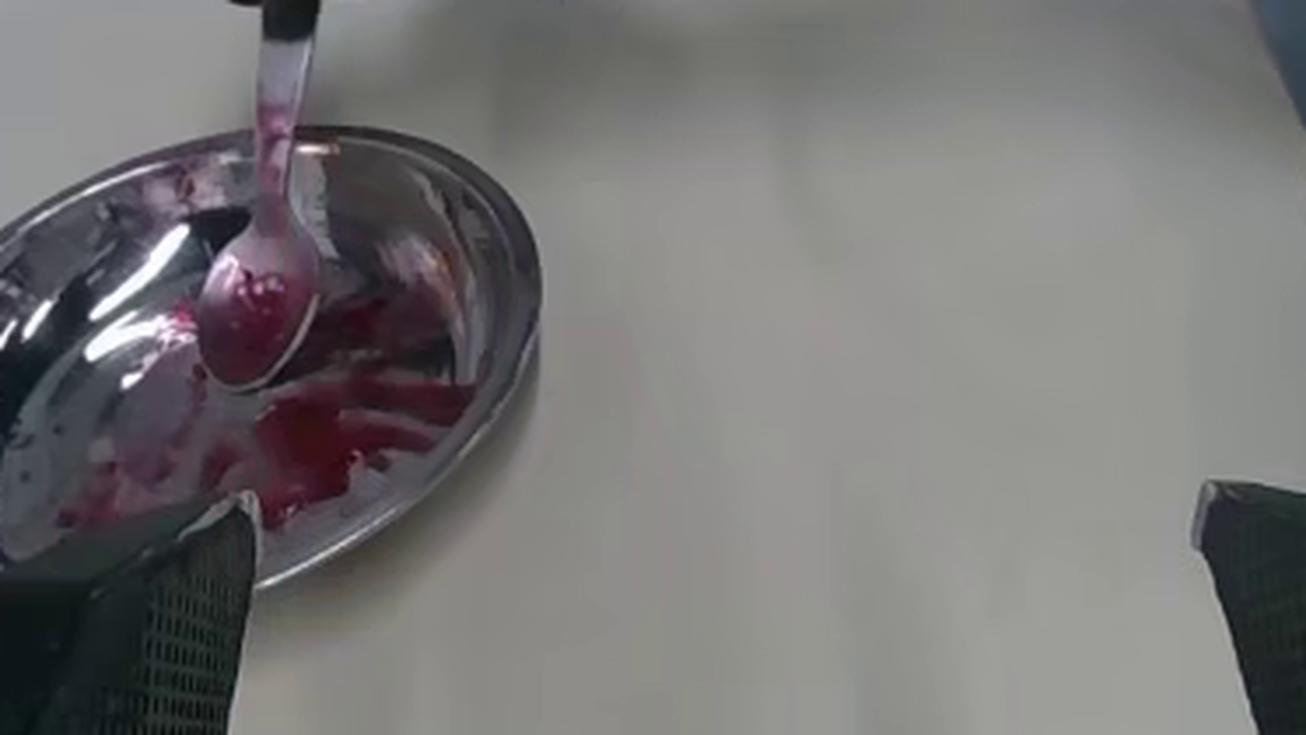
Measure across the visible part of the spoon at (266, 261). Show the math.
True span ≈ 7.9 cm
Edges: (239, 386), (314, 44)
Span in the image = √((314 − 239)² + (386 − 44)²) = 350 px
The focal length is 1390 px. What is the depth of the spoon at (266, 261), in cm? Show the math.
Distance from the camera = focal length × true span ÷ span in the image = 1390 × 7.9 ÷ 350 = 31.4 cm
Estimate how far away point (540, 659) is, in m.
0.236
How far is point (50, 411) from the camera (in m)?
0.288
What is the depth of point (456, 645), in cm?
24.0
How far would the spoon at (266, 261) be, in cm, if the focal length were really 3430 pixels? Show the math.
Distance from the camera = focal length × true span ÷ span in the image = 3430 × 7.9 ÷ 350 = 77.4 cm
